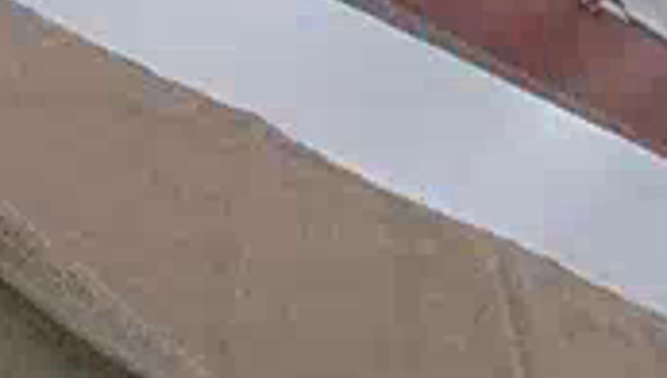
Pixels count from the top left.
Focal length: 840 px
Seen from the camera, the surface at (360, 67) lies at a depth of 60 cm.
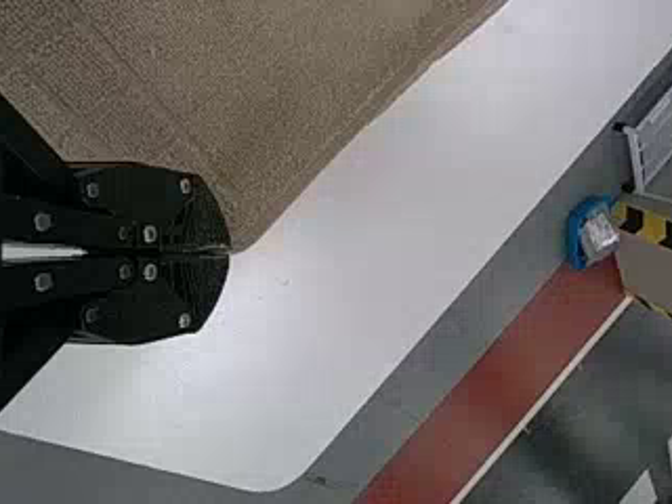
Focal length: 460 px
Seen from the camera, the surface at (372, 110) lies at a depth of 30 cm.
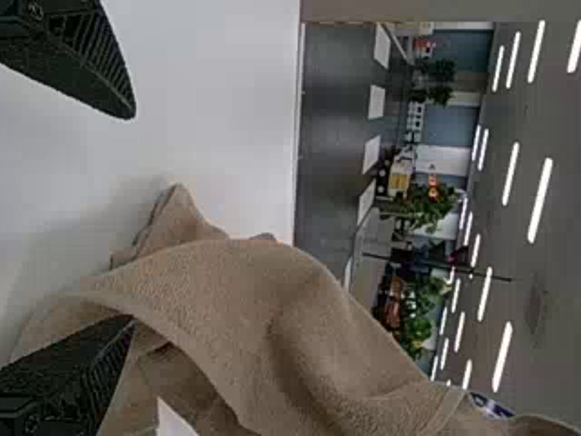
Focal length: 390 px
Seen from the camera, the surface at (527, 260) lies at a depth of 585 cm.
